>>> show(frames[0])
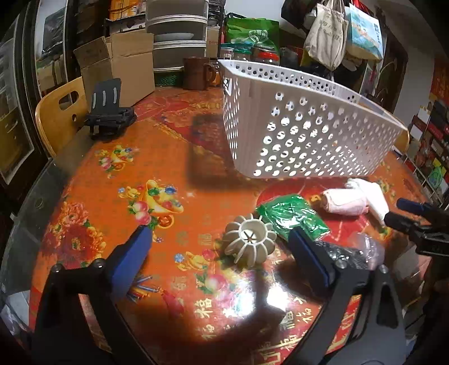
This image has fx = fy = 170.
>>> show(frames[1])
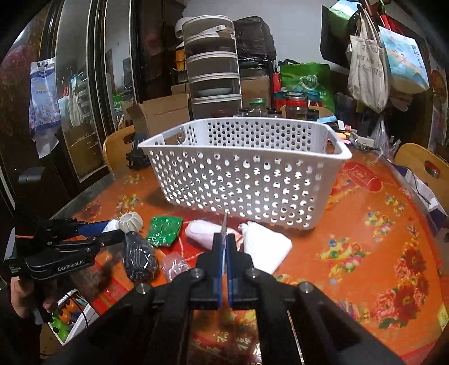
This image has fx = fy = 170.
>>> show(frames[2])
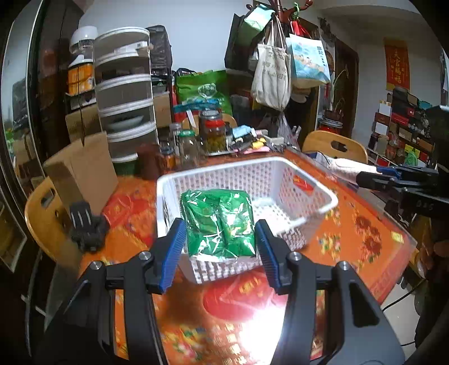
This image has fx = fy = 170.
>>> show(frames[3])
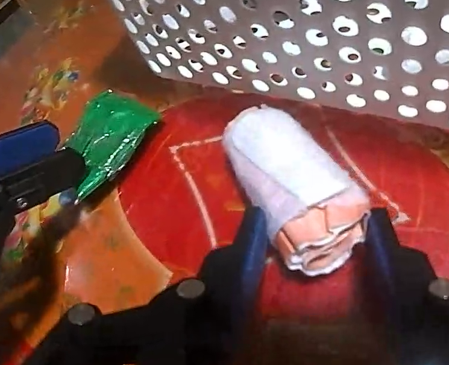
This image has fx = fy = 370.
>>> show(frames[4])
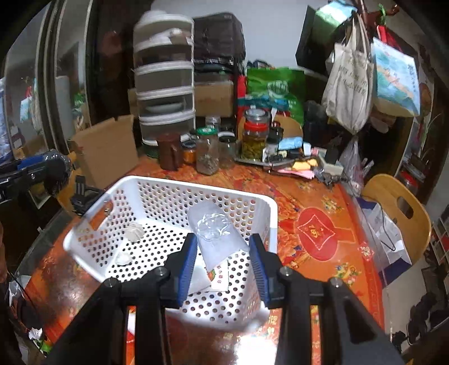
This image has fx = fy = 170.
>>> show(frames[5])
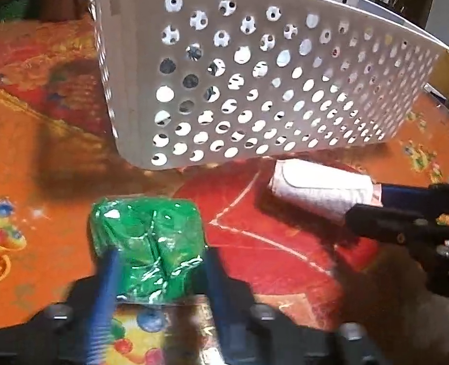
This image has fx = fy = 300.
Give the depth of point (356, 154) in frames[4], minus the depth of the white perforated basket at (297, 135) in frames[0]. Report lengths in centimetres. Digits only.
47.8

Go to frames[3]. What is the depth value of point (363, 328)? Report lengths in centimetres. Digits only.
12.1

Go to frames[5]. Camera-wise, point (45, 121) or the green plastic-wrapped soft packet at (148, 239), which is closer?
green plastic-wrapped soft packet at (148, 239)

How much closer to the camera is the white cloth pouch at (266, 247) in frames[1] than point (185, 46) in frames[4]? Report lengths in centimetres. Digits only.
27.0

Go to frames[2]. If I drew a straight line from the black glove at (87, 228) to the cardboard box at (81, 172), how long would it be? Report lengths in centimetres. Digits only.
14.5

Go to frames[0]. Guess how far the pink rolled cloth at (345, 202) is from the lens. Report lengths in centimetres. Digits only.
16.1

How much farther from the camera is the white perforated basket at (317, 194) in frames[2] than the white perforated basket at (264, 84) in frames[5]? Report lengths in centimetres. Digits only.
15.7

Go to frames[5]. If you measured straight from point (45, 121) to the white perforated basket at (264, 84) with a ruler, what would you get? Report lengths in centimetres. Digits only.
17.5

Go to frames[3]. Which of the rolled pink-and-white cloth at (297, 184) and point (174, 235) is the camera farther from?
point (174, 235)

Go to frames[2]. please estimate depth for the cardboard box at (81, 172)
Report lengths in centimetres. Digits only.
33.8

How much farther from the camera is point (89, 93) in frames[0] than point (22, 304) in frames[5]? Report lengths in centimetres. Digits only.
17.6

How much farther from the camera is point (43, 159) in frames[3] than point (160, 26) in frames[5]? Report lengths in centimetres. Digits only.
4.7

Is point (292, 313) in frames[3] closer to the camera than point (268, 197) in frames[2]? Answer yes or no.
Yes

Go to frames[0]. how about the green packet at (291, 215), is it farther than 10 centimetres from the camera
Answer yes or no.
Yes

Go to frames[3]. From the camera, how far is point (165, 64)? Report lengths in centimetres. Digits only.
19.5

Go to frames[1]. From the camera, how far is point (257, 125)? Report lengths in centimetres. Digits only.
34.9

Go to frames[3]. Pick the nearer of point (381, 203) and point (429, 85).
point (429, 85)

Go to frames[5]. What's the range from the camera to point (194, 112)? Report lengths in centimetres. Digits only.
15.1

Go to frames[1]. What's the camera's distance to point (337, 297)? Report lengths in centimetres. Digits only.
13.4

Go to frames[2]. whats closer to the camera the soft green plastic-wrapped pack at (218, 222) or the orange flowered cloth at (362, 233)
soft green plastic-wrapped pack

